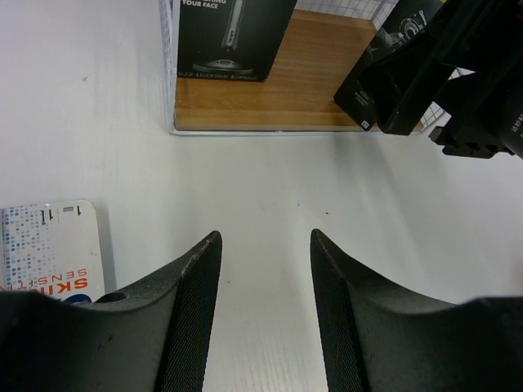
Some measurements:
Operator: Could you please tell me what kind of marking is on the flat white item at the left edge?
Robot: Printed text and small coloured logos
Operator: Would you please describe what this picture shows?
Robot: Black gripper fingers reach over a white surface with a printed white item at the left, while another black mechanical gripper is by a dark box in a white-framed holder with a wooden base.
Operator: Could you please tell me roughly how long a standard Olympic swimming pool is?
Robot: About 50 metres
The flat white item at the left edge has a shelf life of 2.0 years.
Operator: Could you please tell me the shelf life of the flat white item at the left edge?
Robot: Its shelf life is 2.0 years.
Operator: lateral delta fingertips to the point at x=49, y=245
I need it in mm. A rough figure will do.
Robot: Left by 141 mm.
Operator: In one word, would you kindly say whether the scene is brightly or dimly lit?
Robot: Brightly
